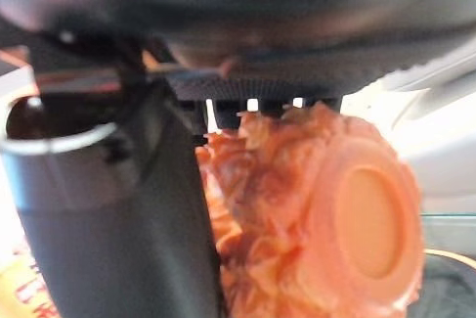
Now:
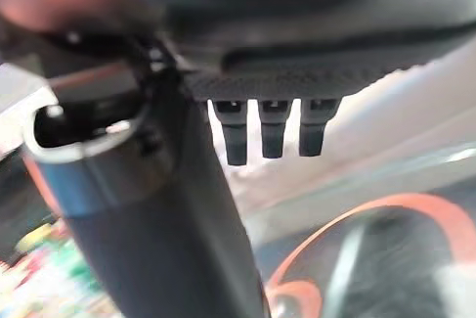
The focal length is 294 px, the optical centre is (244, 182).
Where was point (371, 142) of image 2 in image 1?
[455, 179]
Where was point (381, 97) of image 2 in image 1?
out of view
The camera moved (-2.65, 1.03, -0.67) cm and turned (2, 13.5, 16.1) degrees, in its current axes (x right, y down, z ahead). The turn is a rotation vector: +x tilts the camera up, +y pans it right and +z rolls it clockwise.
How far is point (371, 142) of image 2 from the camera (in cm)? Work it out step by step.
In image 1: (455, 179)
Lens distortion: small
Corrected for the turn = (455, 179) rotated by (-2, -13.5, -16.1) degrees = (358, 147)
Shift in x = 358 - 371 = -13 px
Pixels from centre = 358 - 244 = 114 px
Depth = (focal length * move right - pixels from centre * move ahead) / shift = (294 * (-2.65) - 114 * (-0.67)) / (-13) = (-779.1 - (-76.38)) / (-13) = -702.72 / (-13) = 54.1 cm
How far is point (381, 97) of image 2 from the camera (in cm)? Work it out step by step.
In image 1: out of view, so can't triangulate
Estimated depth: about 48.3 cm
